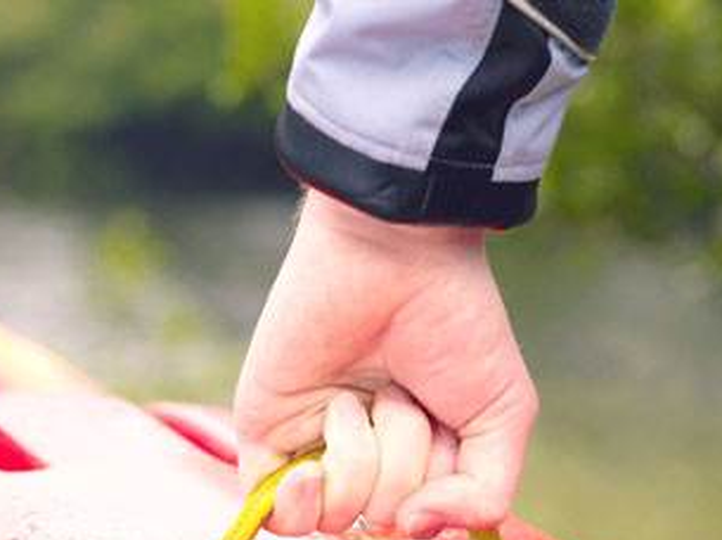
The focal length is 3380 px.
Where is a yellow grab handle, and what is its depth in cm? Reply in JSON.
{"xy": [268, 496], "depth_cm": 121.9}
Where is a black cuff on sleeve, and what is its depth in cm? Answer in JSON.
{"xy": [401, 183], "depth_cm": 113.1}
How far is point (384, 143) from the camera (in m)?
1.129
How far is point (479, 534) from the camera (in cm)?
125.9
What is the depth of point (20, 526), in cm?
132.7
